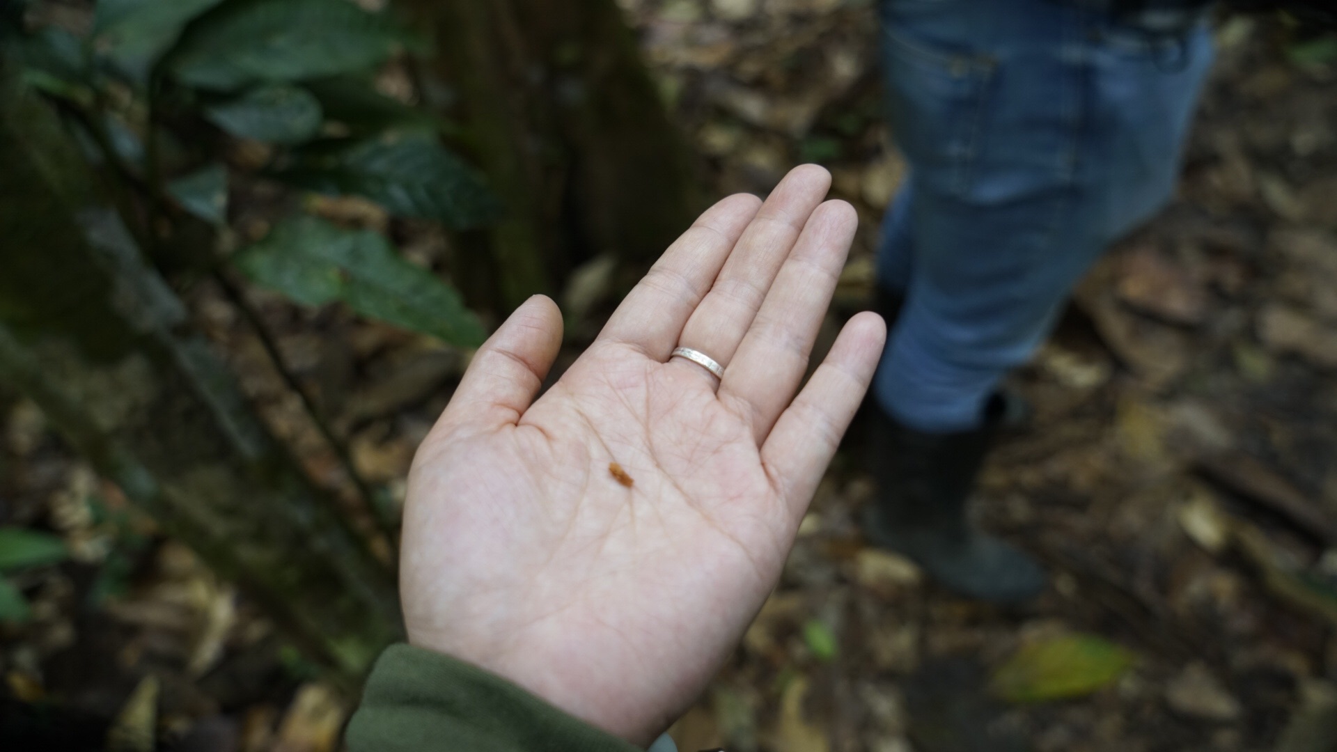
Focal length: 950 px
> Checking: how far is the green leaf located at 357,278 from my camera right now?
51.6 cm
